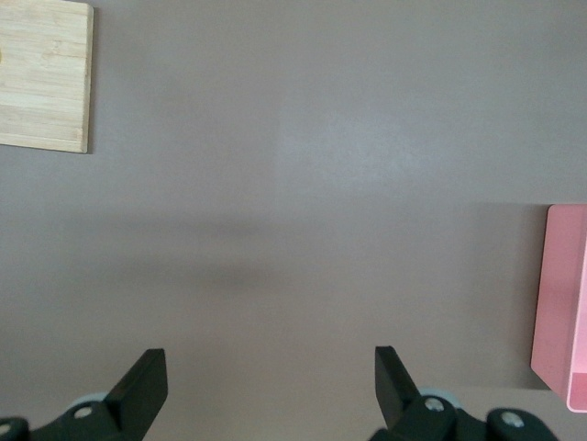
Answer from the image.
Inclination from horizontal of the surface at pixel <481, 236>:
0°
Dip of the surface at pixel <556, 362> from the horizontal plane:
86°
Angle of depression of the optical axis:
84°
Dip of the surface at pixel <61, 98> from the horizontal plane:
1°
